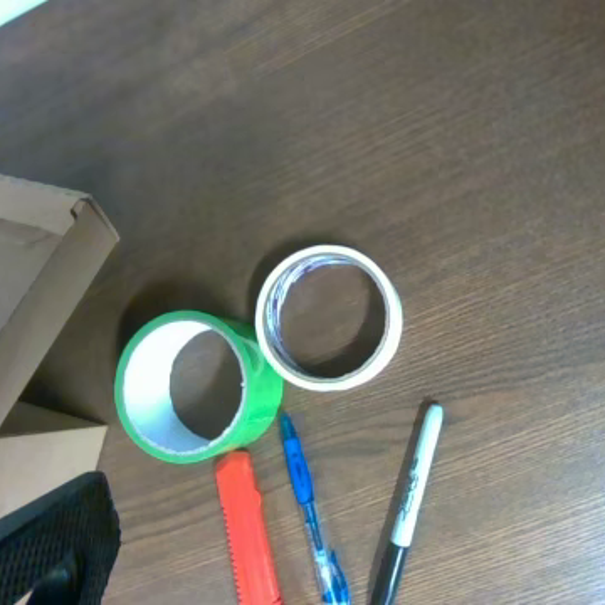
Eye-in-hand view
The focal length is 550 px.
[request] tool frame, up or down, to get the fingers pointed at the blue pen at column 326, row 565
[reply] Down
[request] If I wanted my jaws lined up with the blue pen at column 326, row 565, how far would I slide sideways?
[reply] 0.034 meters left
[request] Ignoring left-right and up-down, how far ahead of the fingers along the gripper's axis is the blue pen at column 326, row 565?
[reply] Approximately 0.167 meters
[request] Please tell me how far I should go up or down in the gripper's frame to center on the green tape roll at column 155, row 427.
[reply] 0.141 meters down
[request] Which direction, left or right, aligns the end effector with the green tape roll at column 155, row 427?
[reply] Left
